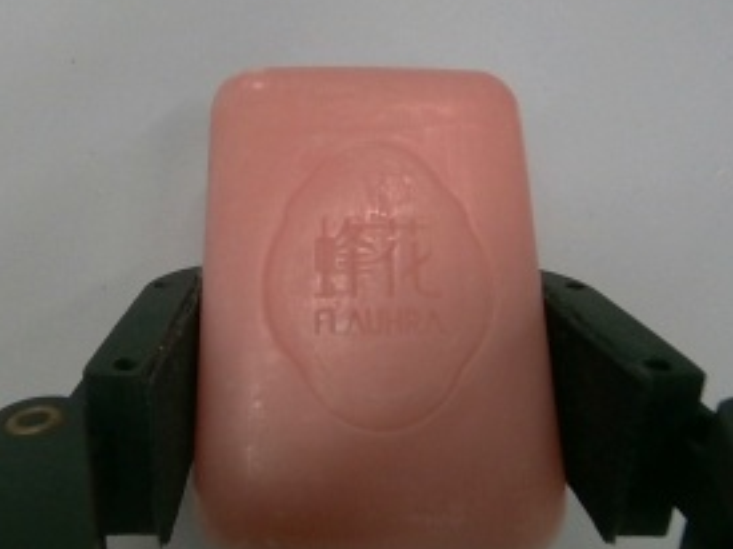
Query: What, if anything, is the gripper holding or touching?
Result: A pink bar of soap.
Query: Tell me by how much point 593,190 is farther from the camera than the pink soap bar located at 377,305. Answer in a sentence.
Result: Seen from the camera, point 593,190 lies further off than the pink soap bar located at 377,305 by about 5.1 cm.
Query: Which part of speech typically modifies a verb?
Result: An adverb.
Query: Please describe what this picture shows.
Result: A pink bar of soap embossed with Chinese characters and Latin lettering sits between two dark gripper jaws against a plain, pale grey surface.
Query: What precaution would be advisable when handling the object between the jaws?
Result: Keep it dry to prevent slipping.
